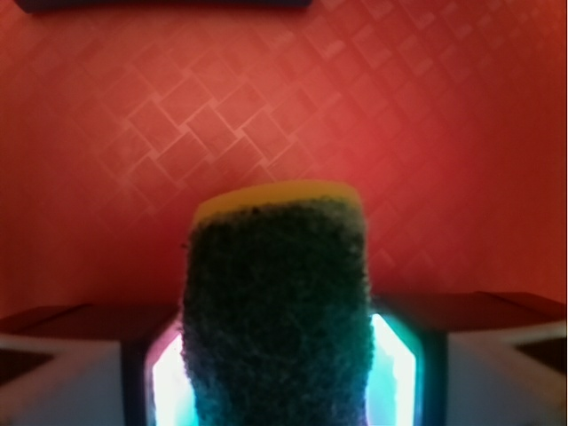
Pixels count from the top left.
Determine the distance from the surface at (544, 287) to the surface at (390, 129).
71 millimeters
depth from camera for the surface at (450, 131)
71 millimeters
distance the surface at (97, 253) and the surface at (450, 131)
87 millimeters
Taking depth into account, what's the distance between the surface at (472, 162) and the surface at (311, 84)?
47 millimeters
